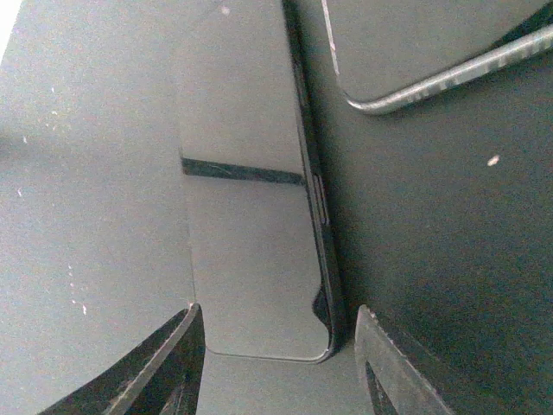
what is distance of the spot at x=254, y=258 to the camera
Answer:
Roughly 13.5 centimeters
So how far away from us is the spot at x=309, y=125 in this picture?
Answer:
Roughly 12.1 centimeters
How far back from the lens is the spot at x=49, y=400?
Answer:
Roughly 27.8 centimeters
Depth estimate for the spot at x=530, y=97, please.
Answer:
Roughly 8.1 centimeters
